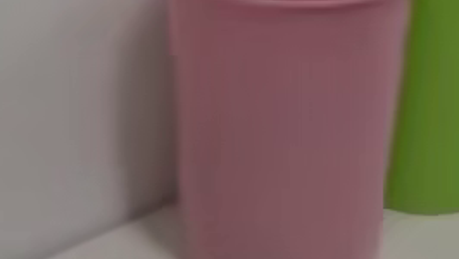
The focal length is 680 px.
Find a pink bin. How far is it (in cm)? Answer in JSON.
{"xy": [287, 83], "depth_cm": 39.2}
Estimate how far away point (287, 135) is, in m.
0.408
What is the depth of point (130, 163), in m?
0.535
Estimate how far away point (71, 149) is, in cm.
49.7
